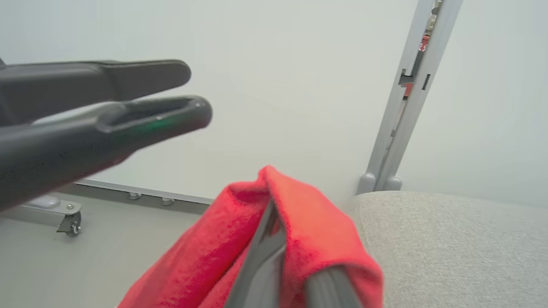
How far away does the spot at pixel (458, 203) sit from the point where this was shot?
45.4 cm
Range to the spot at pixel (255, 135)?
75.2 cm
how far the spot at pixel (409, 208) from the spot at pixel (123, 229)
72.4 cm
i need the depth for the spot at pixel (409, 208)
43.3 cm
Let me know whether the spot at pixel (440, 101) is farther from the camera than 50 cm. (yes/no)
Yes
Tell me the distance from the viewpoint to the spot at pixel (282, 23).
63.8 cm
